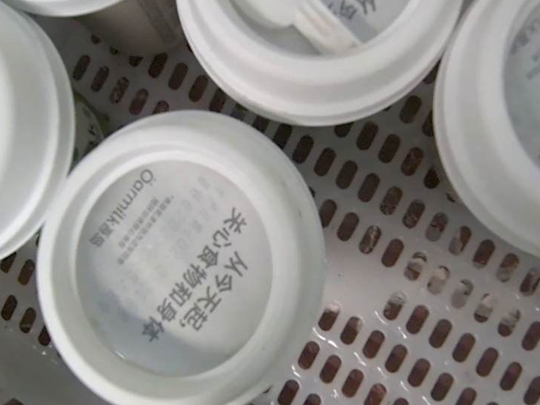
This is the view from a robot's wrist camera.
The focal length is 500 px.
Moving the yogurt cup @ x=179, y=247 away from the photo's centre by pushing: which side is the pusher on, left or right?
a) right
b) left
a
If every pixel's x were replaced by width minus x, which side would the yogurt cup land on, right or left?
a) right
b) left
a
